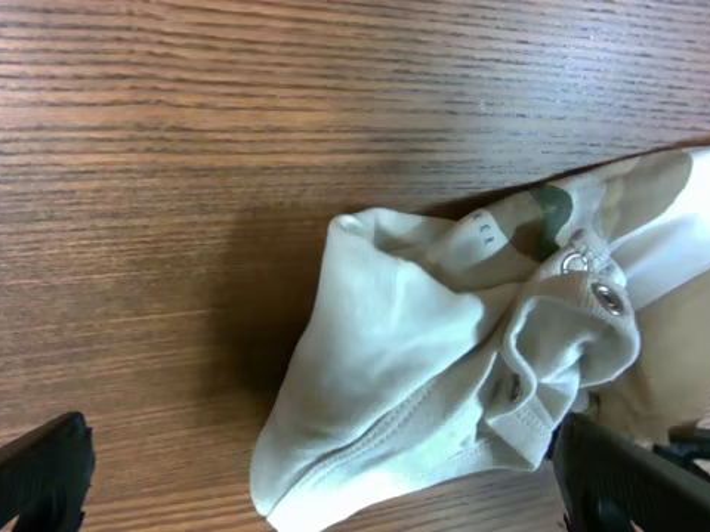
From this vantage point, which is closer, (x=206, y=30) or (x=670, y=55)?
(x=206, y=30)

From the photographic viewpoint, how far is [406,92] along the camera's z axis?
143 millimetres

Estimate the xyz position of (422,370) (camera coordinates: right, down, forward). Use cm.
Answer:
(2.0, 3.1, 14.3)

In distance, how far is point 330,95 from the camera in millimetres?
135

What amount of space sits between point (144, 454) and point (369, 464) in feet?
0.255

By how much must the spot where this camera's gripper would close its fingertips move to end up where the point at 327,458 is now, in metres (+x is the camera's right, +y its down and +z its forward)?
(-0.002, 0.024, 0.049)

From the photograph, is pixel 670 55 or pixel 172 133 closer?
pixel 172 133

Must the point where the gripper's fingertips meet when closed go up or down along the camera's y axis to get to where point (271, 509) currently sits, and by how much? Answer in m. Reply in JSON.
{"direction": "down", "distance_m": 0.043}

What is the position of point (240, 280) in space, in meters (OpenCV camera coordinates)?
(-0.036, 0.004, 0.148)

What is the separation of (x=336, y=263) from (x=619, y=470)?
0.262 feet

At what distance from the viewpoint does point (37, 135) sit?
0.375 ft

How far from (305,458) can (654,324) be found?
156 mm

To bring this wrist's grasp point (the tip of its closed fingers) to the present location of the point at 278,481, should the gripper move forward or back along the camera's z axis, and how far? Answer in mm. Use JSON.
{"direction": "forward", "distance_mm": 51}

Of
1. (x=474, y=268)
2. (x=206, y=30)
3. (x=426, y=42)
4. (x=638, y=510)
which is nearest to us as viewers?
(x=638, y=510)

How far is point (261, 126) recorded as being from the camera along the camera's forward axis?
5.19 inches

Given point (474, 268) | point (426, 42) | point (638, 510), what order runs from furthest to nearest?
point (474, 268)
point (426, 42)
point (638, 510)

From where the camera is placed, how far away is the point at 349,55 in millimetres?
133

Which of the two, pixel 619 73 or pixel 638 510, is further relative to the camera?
pixel 619 73

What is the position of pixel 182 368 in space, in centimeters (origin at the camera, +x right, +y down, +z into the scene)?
(-5.6, 3.3, 15.3)

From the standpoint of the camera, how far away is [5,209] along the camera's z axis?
117mm

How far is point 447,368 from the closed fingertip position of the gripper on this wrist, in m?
0.066

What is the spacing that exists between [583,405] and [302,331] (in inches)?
5.19

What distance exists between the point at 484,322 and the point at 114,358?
11.5 cm

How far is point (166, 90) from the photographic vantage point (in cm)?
12.0

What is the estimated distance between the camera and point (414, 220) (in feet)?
0.520

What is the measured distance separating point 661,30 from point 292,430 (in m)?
0.178

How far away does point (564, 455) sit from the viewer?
95 mm
